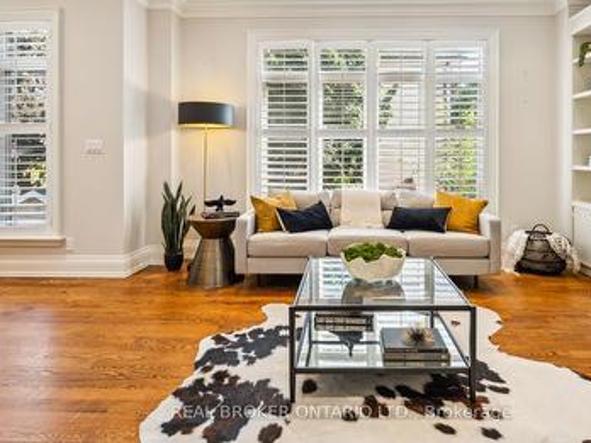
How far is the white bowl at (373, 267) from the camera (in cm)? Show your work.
Endpoints: (342, 259), (405, 260)
True span ≈ 34.8 cm
Span in pixels = √((405 - 342)² + (260 - 259)²) = 63 px
Focal length ≈ 430 px
Depth = focal length × true span / span in pixels = 430 × 34.8 / 63 = 237.5 cm
